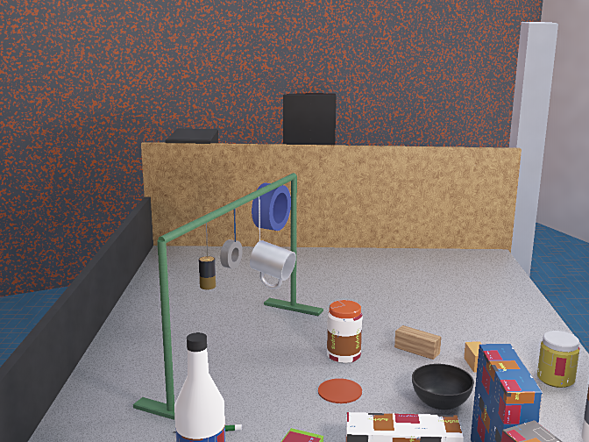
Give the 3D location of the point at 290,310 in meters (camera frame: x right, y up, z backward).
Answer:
(-0.010, -0.235, -1.857)

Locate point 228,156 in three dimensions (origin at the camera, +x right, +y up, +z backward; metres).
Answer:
(-0.210, 0.204, -2.245)

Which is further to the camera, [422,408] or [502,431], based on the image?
[422,408]

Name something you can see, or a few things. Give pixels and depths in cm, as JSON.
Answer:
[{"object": "jar", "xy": [558, 359], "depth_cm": 146.0}, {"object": "box", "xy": [502, 393], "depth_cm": 111.7}, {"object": "mug", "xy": [272, 262], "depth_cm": 160.2}, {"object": "block", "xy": [417, 342], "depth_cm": 161.6}]

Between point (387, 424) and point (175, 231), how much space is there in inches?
20.59

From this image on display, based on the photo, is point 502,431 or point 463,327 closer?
point 502,431

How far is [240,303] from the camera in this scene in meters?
1.90

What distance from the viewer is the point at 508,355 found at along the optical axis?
1.21m

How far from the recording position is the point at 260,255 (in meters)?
1.61

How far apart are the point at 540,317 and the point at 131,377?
1.04 m

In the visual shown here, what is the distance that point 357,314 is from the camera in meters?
1.56

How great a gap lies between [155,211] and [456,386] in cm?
121.8

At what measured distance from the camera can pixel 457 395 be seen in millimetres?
1360

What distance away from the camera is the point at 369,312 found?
6.058 feet

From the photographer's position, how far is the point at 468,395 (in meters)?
1.38

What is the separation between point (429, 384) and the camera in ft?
4.82

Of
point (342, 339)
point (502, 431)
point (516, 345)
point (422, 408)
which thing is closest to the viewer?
point (502, 431)

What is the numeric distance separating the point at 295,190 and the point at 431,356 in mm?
523
